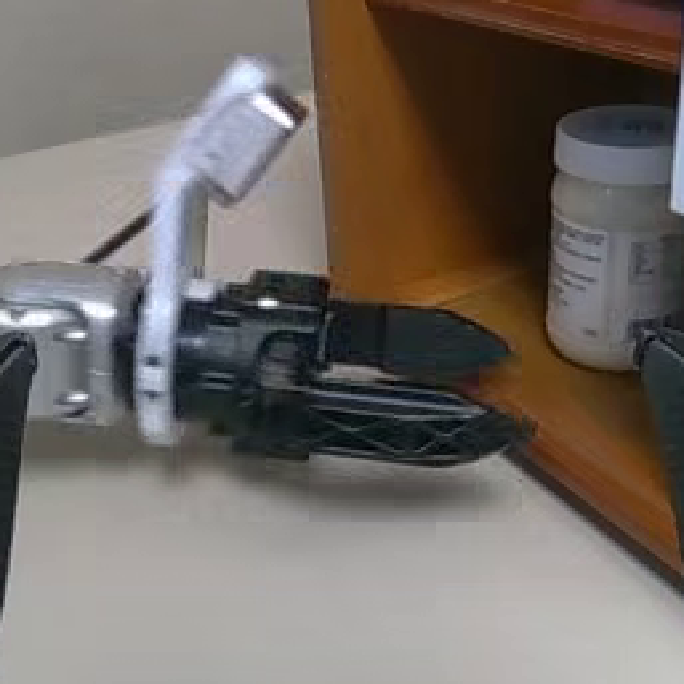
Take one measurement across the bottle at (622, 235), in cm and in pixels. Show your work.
Actual size ≈ 9.4 cm
Endpoints: (617, 369), (628, 109)
Size in pixels = √((628 - 617)² + (369 - 109)²) = 260 px
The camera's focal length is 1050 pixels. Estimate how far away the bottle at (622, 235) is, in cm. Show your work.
Depth = focal length · actual size / size in pixels = 1050 · 9.4 / 260 = 38.0 cm
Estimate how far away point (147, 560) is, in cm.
35.9
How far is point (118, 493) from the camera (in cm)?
39.4
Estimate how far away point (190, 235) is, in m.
0.342
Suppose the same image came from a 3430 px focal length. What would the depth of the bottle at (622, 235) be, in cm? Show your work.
Depth = focal length · actual size / size in pixels = 3430 · 9.4 / 260 = 124.0 cm
